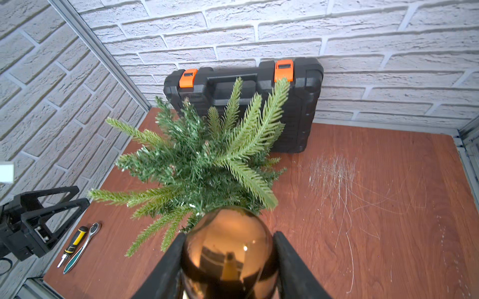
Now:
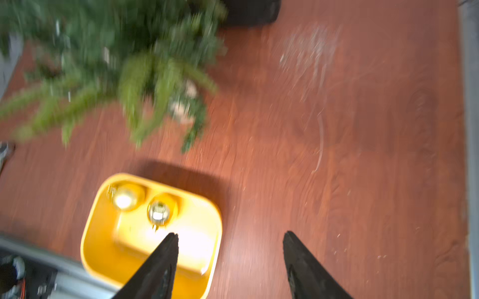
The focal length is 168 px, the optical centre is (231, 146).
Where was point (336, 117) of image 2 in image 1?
[363, 238]
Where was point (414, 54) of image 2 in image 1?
[425, 188]
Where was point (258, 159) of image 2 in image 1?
hidden
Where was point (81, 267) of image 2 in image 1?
out of view
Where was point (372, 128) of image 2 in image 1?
[399, 254]
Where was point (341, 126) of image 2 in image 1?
[368, 248]
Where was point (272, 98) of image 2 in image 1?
[304, 212]
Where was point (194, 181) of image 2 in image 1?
hidden
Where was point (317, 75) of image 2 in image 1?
[341, 197]
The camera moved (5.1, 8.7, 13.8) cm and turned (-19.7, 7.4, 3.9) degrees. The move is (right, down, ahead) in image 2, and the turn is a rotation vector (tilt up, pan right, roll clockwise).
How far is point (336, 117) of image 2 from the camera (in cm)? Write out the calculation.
Same point in image 1: (363, 238)
Lens distortion: small, but non-square pixels can throw off triangulation
Depth by eye ≈ 34.3 cm
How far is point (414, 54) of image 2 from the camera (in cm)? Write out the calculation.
Same point in image 1: (425, 188)
Lens distortion: small, but non-square pixels can throw off triangulation
Depth by eye ≈ 34.7 cm
